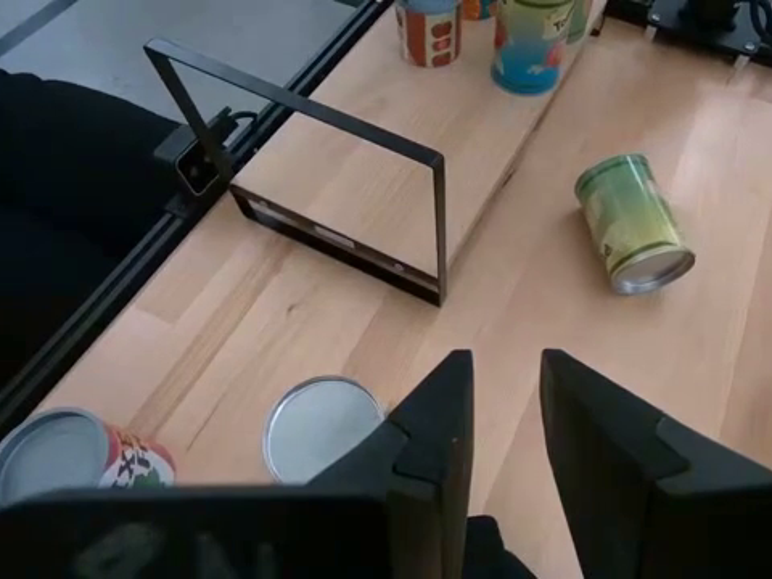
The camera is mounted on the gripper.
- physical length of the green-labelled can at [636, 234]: 4.5 inches.
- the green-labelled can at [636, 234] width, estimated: 2.5 inches.
